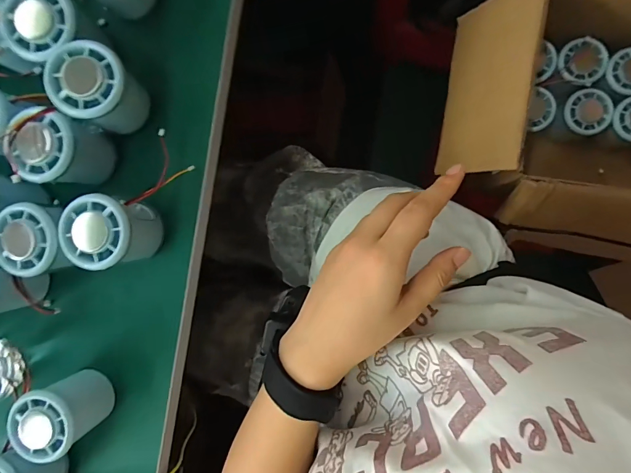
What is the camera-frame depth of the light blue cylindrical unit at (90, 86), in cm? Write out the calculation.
Opposite edges: (59, 47), (130, 133)
Physical span parallel to the image plane ≈ 9.1 cm
Span in the image = √((130 − 59)² + (133 − 47)²) = 112 px
Focal length ≈ 350 px
Depth = focal length × physical span / span in the image = 350 × 9.1 / 112 = 28.4 cm
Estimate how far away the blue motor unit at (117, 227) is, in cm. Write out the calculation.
Opposite edges: (58, 232), (164, 232)
Physical span parallel to the image plane ≈ 8.7 cm
Span in the image = 164 − 58 = 106 px
Depth = focal length × physical span / span in the image = 350 × 8.7 / 106 = 28.7 cm
